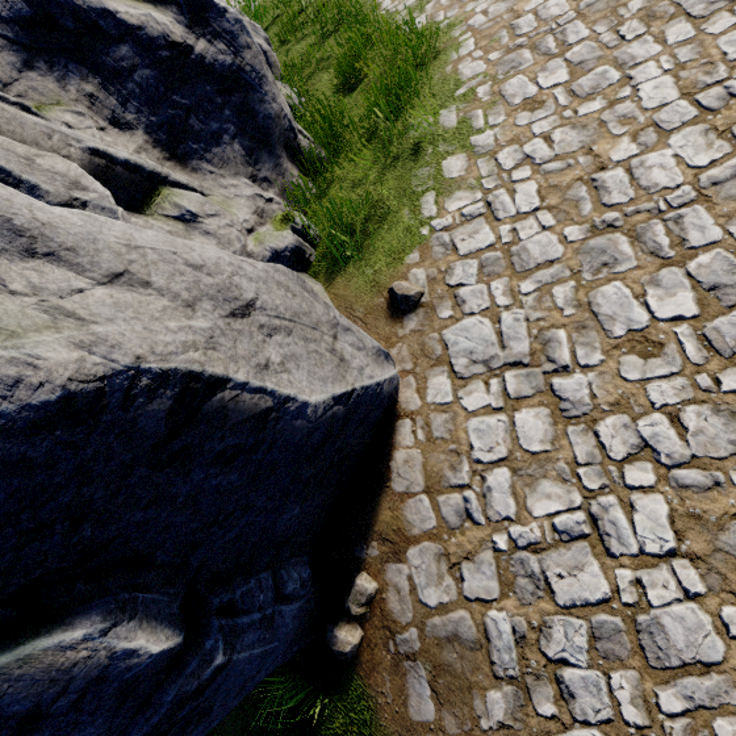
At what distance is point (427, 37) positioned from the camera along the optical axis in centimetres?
586

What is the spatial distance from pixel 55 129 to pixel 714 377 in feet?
15.7

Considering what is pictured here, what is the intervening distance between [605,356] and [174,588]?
10.2 ft

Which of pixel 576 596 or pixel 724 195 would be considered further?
pixel 724 195

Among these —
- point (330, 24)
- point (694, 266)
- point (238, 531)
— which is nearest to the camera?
point (238, 531)

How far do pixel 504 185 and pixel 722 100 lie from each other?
1727 mm

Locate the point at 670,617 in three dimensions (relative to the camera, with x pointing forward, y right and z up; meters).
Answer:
(2.50, 1.80, -1.48)

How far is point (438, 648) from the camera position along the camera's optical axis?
2966 millimetres

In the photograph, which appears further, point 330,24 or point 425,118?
point 330,24

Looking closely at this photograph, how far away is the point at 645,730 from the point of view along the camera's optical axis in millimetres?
2408

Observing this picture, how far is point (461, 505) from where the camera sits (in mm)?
3142

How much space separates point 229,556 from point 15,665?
100 centimetres

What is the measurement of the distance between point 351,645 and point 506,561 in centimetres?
131

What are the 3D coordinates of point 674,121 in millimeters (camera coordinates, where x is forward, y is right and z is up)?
(3548, 2555, 2052)

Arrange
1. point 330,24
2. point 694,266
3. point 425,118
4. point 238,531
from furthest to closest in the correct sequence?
point 330,24 > point 425,118 > point 694,266 > point 238,531

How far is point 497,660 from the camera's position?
281 cm

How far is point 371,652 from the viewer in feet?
10.3

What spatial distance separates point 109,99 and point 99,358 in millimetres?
3326

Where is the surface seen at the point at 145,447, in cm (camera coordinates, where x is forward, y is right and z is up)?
(165, -88, -31)

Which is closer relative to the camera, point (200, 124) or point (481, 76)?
point (200, 124)

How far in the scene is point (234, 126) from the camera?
164 inches

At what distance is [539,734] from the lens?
261 centimetres

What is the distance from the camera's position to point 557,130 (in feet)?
13.2
